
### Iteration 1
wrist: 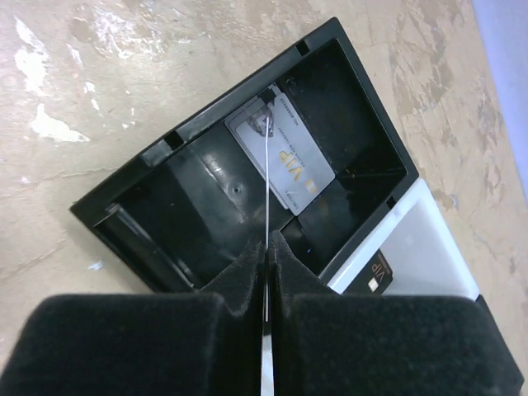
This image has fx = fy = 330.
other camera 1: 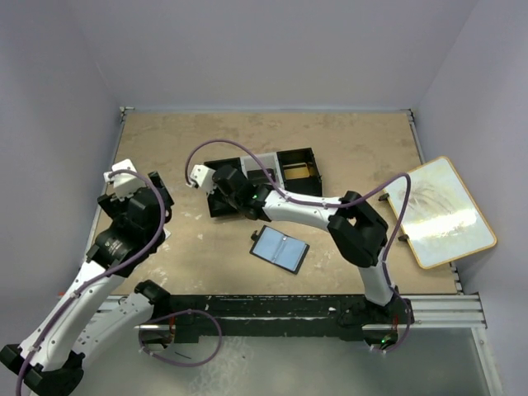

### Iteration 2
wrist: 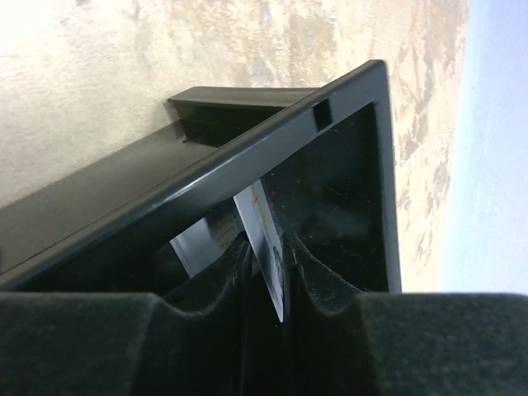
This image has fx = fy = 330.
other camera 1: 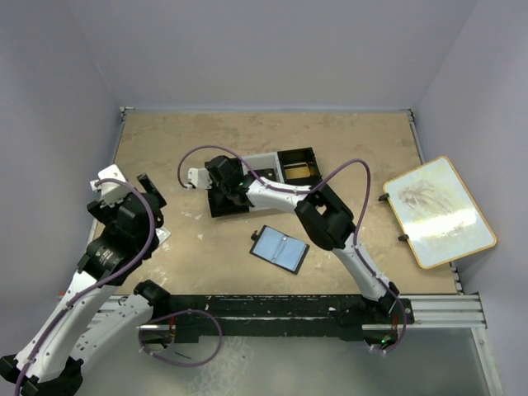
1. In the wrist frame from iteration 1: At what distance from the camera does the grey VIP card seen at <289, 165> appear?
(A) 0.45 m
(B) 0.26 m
(B)
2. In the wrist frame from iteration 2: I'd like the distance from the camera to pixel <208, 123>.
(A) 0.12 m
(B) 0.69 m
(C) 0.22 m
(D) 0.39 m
(A)
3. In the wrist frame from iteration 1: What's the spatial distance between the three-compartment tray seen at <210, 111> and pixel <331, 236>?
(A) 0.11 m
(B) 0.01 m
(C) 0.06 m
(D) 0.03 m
(A)
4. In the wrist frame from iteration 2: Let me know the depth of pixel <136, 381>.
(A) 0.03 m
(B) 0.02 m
(A)
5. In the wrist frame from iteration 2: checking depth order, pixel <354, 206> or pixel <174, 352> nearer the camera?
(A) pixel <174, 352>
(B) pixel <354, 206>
(A)
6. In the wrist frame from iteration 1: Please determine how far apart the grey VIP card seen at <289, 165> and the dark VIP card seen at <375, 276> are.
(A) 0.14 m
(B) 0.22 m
(A)
